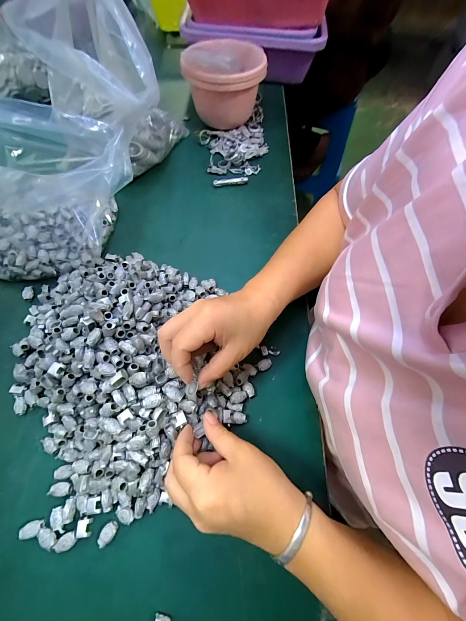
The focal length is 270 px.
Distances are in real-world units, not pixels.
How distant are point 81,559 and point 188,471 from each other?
151 millimetres

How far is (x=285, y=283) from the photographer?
287mm

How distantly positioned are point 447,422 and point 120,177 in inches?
15.00

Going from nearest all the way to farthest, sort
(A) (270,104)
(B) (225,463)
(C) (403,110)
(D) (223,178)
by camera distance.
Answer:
(B) (225,463) → (D) (223,178) → (A) (270,104) → (C) (403,110)

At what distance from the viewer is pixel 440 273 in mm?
174

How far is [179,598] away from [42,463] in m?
0.185

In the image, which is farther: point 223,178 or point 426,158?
point 223,178

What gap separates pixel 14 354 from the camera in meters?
0.327

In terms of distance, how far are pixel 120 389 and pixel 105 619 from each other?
193 mm

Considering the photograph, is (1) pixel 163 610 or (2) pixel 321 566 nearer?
(2) pixel 321 566

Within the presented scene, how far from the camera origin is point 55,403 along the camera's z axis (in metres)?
0.288

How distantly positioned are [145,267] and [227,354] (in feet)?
0.603

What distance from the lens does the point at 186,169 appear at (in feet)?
1.548

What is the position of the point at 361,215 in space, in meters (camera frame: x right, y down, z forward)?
(0.126, -0.093, 0.261)

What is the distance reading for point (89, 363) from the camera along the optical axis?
27.0 cm

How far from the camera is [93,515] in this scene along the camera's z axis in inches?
10.20

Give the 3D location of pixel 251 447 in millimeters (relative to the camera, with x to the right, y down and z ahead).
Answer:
(16, 119, 233)

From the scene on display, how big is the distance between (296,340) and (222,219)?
9.41 inches

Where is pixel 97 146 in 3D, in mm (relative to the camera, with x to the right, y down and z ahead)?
(-172, -209, 342)

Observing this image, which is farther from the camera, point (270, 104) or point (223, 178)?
point (270, 104)

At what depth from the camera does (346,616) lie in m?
0.187

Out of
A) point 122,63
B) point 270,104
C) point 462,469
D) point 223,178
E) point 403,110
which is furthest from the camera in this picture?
point 403,110

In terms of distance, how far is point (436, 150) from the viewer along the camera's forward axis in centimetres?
18.5
